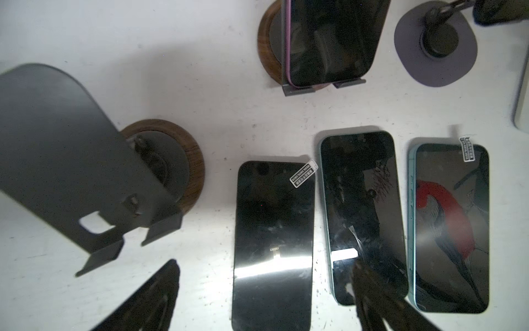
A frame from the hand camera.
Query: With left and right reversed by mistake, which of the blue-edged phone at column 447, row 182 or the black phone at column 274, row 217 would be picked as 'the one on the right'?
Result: The black phone
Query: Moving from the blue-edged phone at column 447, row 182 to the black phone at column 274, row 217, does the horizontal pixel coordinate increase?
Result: No
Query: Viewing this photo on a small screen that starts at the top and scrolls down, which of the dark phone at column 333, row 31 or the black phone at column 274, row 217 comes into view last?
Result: The black phone
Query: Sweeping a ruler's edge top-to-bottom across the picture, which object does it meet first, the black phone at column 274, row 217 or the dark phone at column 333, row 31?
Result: The dark phone
